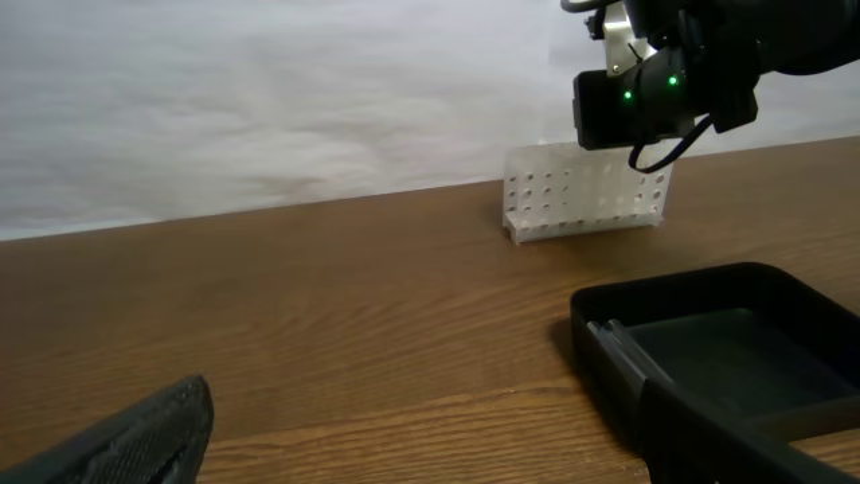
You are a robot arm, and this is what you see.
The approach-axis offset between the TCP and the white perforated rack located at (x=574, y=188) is 38.5 centimeters.
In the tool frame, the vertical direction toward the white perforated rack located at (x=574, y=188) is down.
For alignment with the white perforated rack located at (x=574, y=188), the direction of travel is right.
